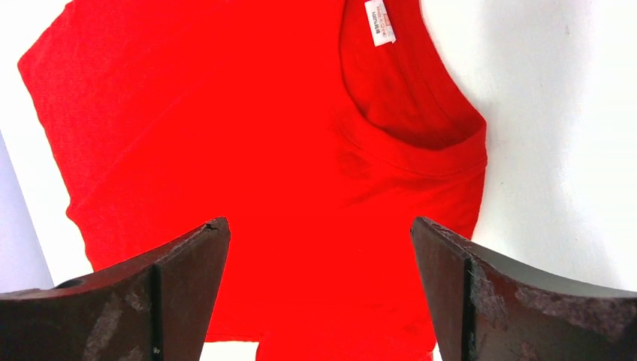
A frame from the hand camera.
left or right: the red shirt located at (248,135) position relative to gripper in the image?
left
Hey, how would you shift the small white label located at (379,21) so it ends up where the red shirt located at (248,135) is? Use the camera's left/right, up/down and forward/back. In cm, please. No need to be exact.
left by 11 centimetres, down by 6 centimetres, forward by 9 centimetres
